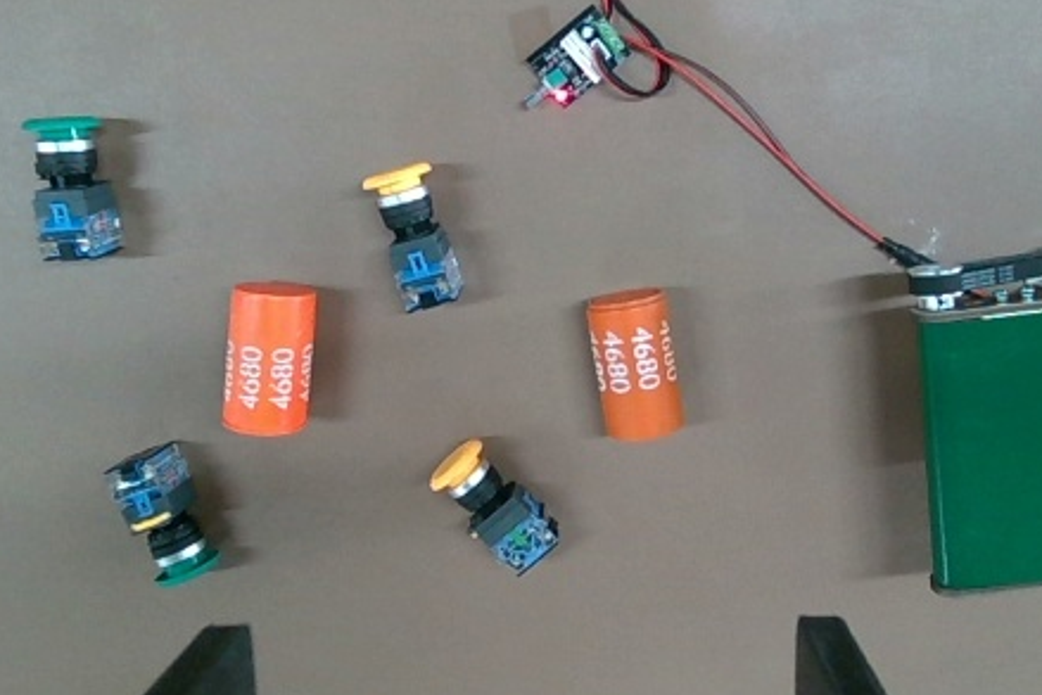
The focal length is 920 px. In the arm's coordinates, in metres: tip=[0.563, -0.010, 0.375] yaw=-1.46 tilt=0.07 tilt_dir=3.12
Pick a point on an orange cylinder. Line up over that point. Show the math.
Orange cylinder: at (632, 349)
Spot straight below the gripper: (577, 300)
Error right in the image ≈ 0.030 m
Error up in the image ≈ -0.021 m
Image right, in the arm's axes = (cos(yaw), sin(yaw)) = (cos(-1.46), sin(-1.46)) = (0.111, -0.994)
Image up, in the arm's axes = (-sin(yaw), cos(yaw)) = (0.994, 0.111)
Move = error right × image right + error up × image up = 0.030 × (0.111, -0.994) + (-0.021) × (0.994, 0.111) = (-0.018, -0.032) m
Goal = tip + move = (0.563, -0.010) + (-0.018, -0.032) = (0.545, -0.042) m
Length of the move = √((-0.018)² + (-0.032)²) = 0.037 m
Lined up already (within 0.02 m)? 0.037 ≥ 0.02, so no
